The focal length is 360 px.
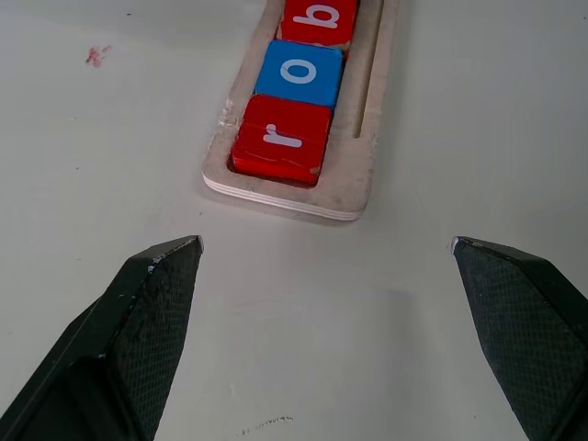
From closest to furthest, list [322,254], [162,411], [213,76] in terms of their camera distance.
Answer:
[162,411], [322,254], [213,76]

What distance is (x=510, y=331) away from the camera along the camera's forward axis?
7.6 cm

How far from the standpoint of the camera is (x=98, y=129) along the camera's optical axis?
0.142 m

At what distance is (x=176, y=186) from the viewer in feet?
0.436

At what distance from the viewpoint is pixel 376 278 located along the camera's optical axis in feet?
0.409

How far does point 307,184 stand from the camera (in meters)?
0.131

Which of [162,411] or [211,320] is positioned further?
[211,320]

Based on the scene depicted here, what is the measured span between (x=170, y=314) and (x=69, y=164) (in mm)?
91

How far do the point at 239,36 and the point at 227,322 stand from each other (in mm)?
127

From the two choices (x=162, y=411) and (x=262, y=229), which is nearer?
(x=162, y=411)

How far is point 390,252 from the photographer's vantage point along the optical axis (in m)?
0.129

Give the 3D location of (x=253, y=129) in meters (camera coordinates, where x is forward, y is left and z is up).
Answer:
(0.133, 0.015, 0.034)

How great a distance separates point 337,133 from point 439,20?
0.305 ft

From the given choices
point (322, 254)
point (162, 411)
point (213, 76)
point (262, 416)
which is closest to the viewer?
point (162, 411)

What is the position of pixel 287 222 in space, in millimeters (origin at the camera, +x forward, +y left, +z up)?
(130, 2, 0)

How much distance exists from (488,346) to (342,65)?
4.75 inches

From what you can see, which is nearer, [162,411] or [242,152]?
[162,411]

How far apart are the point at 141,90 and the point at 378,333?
0.133 m

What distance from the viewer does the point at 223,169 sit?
5.10 inches

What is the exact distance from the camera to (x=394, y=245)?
0.426ft

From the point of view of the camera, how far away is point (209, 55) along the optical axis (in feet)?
0.523

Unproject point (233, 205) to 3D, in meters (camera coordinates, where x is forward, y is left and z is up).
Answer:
(0.131, 0.021, 0.006)

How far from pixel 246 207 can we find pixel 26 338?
80 millimetres
